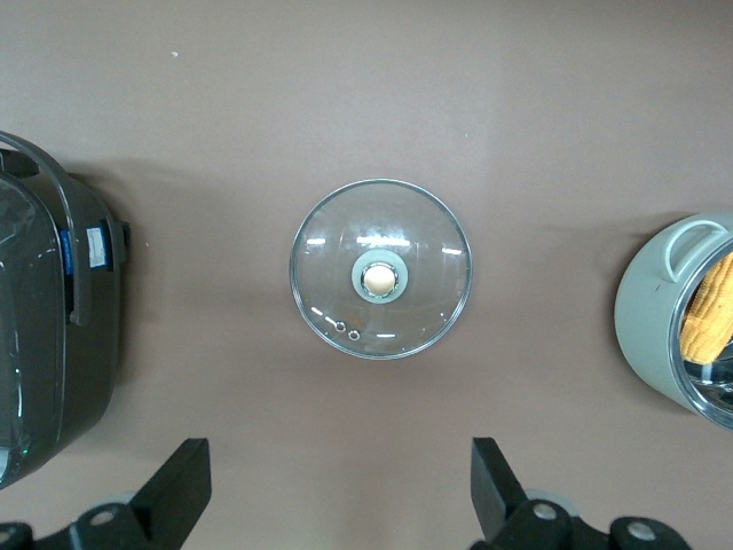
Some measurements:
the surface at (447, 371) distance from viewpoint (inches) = 24.0
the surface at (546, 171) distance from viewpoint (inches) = 22.1
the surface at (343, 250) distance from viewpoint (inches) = 23.0
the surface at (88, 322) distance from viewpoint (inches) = 19.3
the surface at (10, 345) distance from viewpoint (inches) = 16.5
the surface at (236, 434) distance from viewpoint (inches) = 24.8
